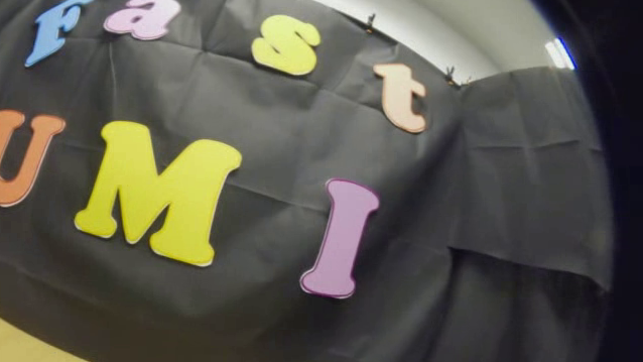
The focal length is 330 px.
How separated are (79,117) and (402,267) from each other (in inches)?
38.02

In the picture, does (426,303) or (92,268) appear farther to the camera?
(426,303)

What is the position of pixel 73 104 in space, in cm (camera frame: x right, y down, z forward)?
(-57.1, -26.7, 64.3)

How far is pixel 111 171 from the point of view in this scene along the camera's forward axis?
66.2 cm

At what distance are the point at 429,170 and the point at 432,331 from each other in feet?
1.840

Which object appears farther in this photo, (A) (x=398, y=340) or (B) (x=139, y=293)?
(A) (x=398, y=340)

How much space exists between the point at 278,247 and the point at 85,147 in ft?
1.793

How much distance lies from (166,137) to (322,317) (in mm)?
643

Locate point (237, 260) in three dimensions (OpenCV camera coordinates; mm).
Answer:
(-195, 209, 735)

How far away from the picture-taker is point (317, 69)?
0.927m

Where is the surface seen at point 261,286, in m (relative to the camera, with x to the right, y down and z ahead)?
(-0.137, 0.281, 0.735)

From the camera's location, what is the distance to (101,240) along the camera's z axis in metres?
0.626

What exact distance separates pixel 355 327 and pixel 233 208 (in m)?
0.487

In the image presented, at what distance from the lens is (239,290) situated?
28.15 inches

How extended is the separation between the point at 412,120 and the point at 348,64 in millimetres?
266

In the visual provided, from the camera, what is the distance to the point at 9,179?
0.550 metres

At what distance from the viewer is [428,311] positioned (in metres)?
0.915

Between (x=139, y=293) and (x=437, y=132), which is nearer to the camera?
(x=139, y=293)

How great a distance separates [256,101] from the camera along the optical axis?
845mm

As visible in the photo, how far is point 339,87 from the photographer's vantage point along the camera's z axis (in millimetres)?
936

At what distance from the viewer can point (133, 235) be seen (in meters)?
0.660
